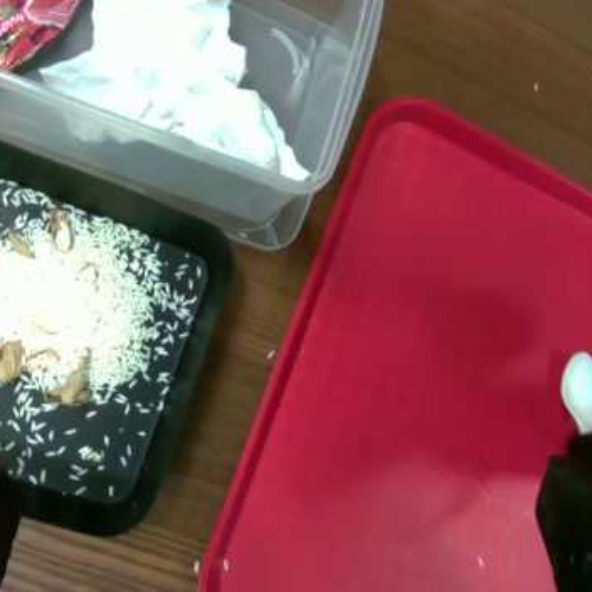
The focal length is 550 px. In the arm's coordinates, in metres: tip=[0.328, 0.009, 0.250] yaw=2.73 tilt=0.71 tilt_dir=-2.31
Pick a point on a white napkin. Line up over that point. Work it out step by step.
White napkin: pixel (160, 71)
Going straight down, the gripper lands at: (166, 429)
Gap right in the picture ~ -0.018 m
Gap up in the picture ~ 0.219 m
Picture right, in the arm's axes = (cos(yaw), sin(yaw)) = (cos(2.73), sin(2.73)) = (-0.916, 0.400)
Picture up, in the arm's axes = (-sin(yaw), cos(yaw)) = (-0.400, -0.916)
Move = gap right * picture right + gap up * picture up = -0.018 * (-0.916, 0.400) + 0.219 * (-0.400, -0.916) = (-0.071, -0.208) m
Goal = tip + move = (0.328, 0.009) + (-0.071, -0.208) = (0.257, -0.199) m
Length of the move = sqrt((-0.071)**2 + (-0.208)**2) = 0.220 m
Lined up already (within 0.02 m)? 0.220 >= 0.02, so no
